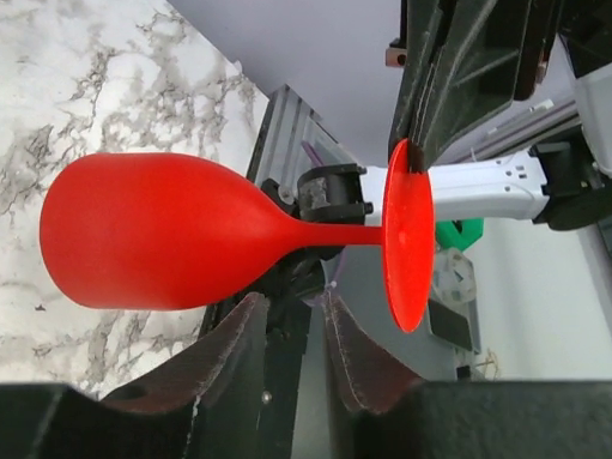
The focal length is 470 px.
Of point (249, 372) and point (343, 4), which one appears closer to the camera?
point (249, 372)

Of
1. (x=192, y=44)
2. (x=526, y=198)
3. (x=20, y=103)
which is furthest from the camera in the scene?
(x=192, y=44)

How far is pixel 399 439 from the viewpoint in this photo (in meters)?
0.04

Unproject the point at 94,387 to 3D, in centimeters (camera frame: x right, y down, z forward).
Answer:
(-16.7, 12.4, 36.6)

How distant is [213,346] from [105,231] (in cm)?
12.7

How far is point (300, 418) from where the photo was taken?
1.687 ft

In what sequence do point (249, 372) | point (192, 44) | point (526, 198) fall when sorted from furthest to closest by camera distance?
point (192, 44)
point (526, 198)
point (249, 372)

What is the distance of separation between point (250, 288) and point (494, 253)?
2.56 meters

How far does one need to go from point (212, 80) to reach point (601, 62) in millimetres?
471

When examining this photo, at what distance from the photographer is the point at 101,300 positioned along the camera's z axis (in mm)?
224

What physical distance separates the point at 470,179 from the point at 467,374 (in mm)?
479

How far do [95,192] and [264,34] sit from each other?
1.844 ft

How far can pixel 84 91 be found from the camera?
473mm

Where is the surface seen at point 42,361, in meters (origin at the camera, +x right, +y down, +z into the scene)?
(-0.196, 0.098, 0.347)

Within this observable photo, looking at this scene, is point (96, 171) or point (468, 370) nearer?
point (96, 171)

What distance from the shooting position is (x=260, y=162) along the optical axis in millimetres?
648

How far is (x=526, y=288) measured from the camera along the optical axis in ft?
8.28

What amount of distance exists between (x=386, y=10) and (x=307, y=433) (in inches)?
22.06

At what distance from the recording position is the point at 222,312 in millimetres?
494

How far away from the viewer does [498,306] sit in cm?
258.6

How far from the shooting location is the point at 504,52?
20.5 centimetres

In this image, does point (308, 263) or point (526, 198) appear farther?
point (308, 263)

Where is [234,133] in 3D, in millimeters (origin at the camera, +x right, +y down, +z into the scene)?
(-95, -127, 629)
